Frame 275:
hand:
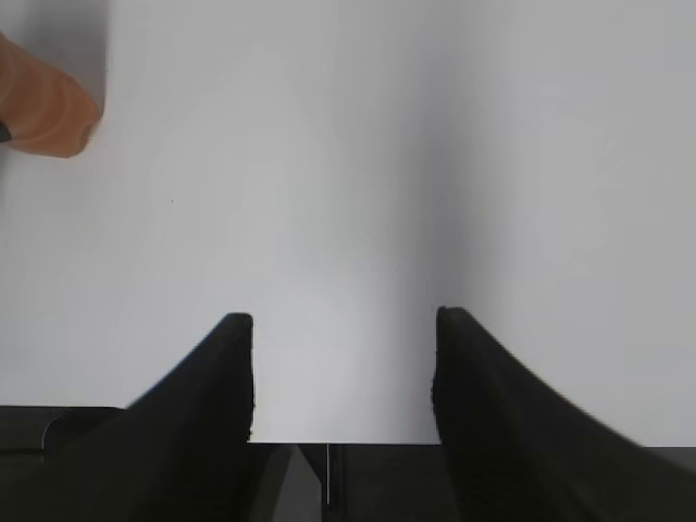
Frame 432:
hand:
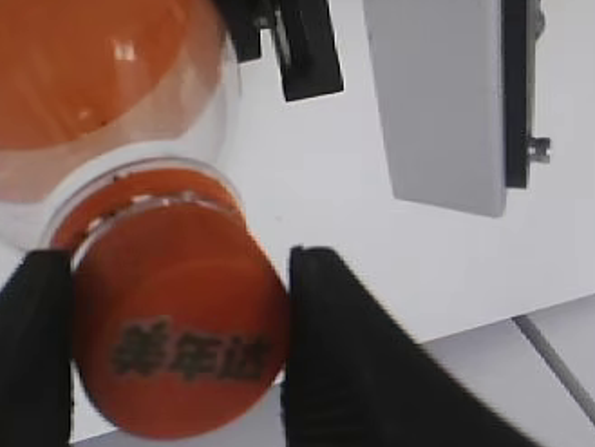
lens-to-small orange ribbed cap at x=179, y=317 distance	11.1 centimeters
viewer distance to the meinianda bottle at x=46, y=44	13.3 centimeters
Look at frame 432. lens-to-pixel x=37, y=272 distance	10.7 centimeters
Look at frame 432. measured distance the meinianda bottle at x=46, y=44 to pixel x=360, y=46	28.6 centimeters
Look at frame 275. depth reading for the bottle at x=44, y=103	32.0 centimeters
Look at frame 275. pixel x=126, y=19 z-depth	38.4 centimeters
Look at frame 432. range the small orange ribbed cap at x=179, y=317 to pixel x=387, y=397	3.4 centimeters
